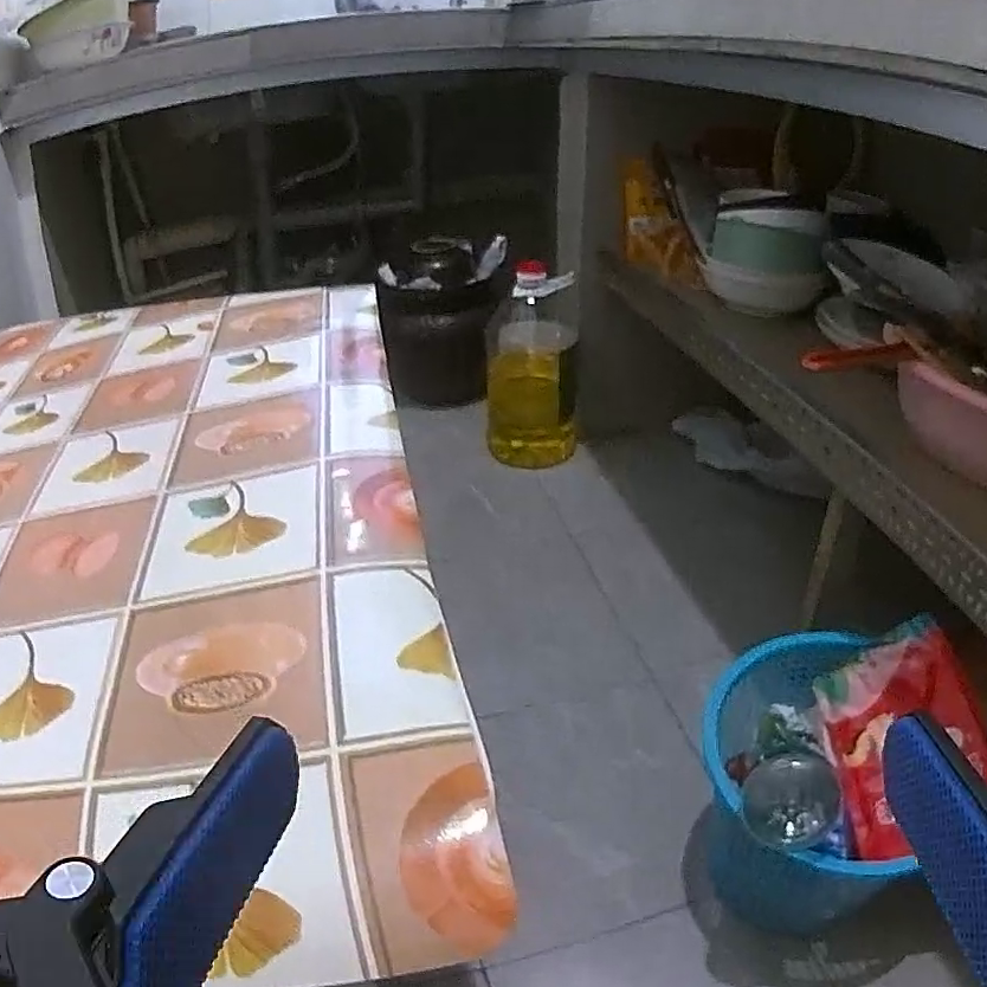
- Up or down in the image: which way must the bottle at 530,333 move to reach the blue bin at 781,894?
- down
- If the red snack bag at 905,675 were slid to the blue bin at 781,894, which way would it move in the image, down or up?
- down
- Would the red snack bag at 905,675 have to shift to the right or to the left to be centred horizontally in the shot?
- left
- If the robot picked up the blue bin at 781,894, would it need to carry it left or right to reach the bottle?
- left
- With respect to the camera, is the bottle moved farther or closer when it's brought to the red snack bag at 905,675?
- closer
